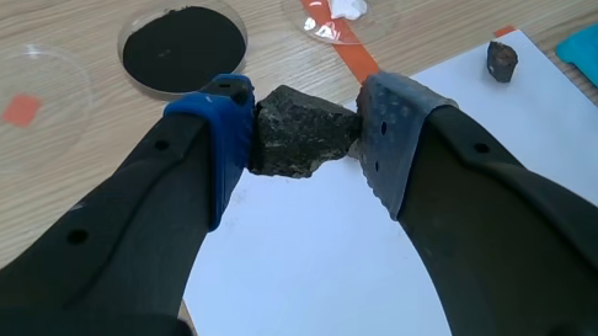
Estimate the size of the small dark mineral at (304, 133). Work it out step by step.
Actual span ≈ 3.0 cm
Edge pixels: (255, 128), (354, 140)
Span in pixels = √((354 - 255)² + (140 - 128)²) = 100 px
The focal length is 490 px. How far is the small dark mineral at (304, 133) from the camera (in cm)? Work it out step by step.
Distance = focal length × actual span / span in pixels = 490 × 3.0 / 100 = 14.7 cm
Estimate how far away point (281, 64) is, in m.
0.336
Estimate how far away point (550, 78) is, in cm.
33.9
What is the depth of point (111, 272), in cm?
7.3
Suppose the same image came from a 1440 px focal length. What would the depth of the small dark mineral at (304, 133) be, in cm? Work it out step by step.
Distance = focal length × actual span / span in pixels = 1440 × 3.0 / 100 = 43.2 cm
